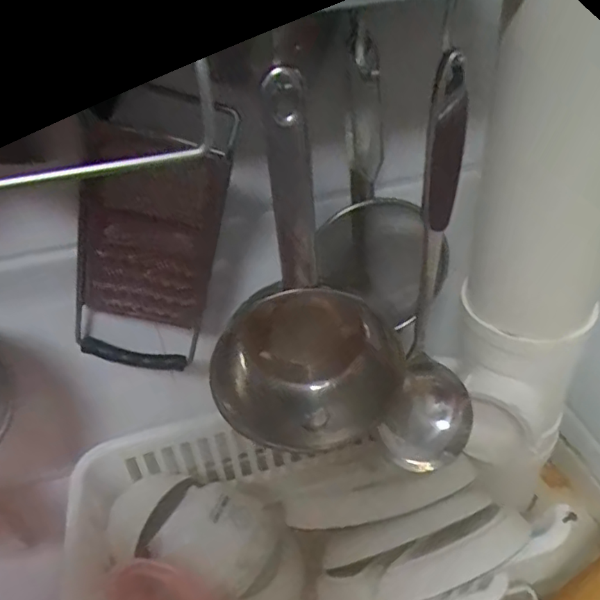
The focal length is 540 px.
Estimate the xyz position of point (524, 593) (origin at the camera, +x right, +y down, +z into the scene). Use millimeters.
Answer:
(229, 299, 553)

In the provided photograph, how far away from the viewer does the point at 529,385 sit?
1.613 feet

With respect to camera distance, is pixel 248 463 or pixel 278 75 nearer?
pixel 278 75

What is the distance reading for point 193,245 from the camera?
442 millimetres

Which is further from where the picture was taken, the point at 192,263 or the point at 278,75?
the point at 192,263

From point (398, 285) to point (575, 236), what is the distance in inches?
6.11

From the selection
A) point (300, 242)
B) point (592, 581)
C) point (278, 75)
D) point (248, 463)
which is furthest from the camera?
point (248, 463)

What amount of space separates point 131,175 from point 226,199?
9.9 centimetres

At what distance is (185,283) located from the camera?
1.535 ft

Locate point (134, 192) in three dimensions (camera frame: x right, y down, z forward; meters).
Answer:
(-0.113, -0.073, 0.369)

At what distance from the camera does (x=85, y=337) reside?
50.1 cm

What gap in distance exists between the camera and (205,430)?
585 mm

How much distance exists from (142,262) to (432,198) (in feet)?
0.791

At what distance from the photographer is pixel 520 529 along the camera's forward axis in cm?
45.3

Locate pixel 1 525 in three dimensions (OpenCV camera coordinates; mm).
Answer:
(-366, 276, 664)

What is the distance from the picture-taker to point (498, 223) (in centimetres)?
46.2

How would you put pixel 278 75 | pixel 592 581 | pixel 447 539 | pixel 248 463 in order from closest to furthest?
pixel 278 75
pixel 447 539
pixel 592 581
pixel 248 463

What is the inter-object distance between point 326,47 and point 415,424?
310 millimetres

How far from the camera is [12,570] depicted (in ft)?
2.354

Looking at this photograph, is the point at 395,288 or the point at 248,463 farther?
the point at 248,463

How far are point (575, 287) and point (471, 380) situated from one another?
0.395 feet

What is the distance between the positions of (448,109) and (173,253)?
24.1 cm

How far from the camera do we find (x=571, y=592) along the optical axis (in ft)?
1.625
